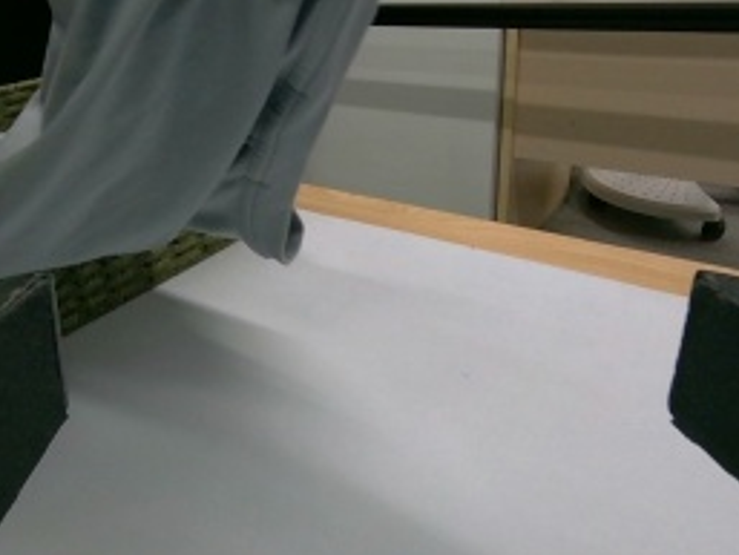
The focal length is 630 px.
Operator: For point (455,211) and the garment at (176,93), which is farther from the camera?
Robot: point (455,211)
Operator: Judging by depth only, is point (274,194) nearer to the viewer than point (306,424)? Write 1 for yes and 0 for no.
Robot: 1
Operator: At what distance from the camera does point (389,191) appear? (Unit: inches)
Robot: 64.5
Operator: closest to cam between point (24,544) and point (24,435)?
Robot: point (24,435)
Operator: Judge whether point (283,487) lies more than 5 in away from the camera. Write 1 for yes and 0 for no.
Robot: 1
